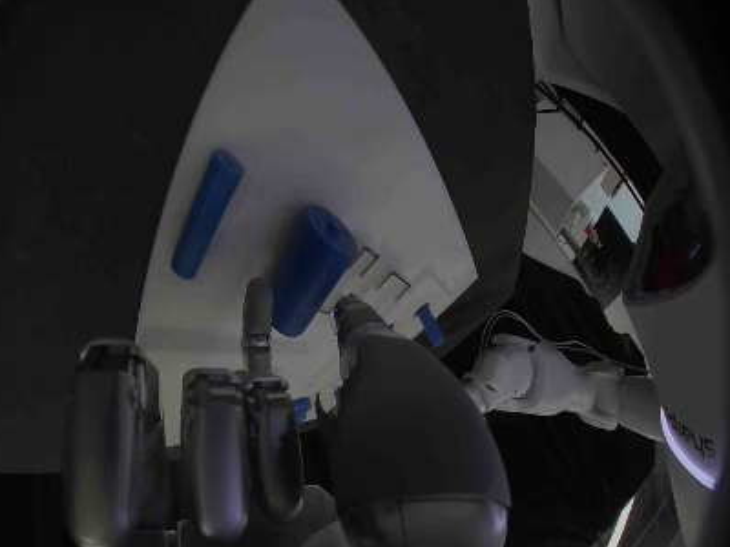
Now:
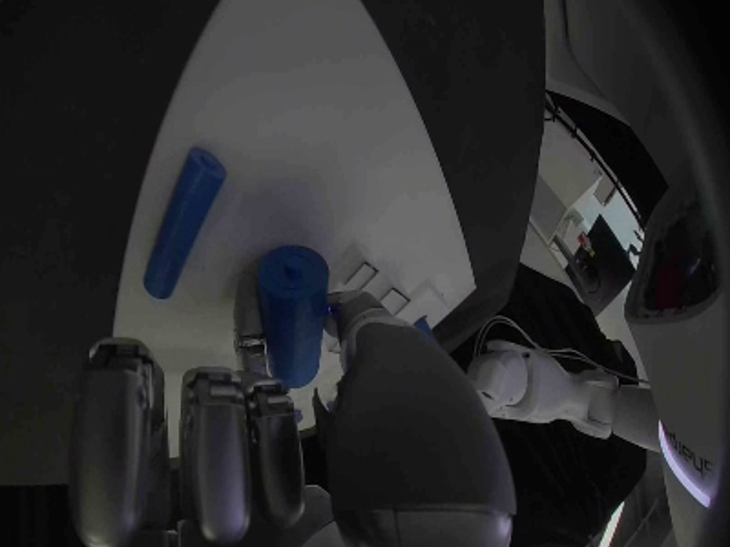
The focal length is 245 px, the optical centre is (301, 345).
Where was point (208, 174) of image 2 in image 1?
[229, 171]
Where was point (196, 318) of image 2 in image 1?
[214, 299]
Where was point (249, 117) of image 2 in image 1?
[264, 123]
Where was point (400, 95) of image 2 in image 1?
[395, 100]
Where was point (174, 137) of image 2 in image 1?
[201, 140]
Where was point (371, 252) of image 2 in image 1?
[372, 239]
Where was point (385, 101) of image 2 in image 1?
[382, 105]
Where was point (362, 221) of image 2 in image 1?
[363, 212]
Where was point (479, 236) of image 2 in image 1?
[477, 226]
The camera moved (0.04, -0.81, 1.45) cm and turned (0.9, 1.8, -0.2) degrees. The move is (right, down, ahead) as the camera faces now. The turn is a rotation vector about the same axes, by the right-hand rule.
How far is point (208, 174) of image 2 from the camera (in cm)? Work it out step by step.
In image 1: (229, 171)
Lens distortion: too large to triangulate
Depth: about 6.3 cm
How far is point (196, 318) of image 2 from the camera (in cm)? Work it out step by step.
In image 1: (214, 299)
Lens distortion: too large to triangulate
Depth: about 12.2 cm
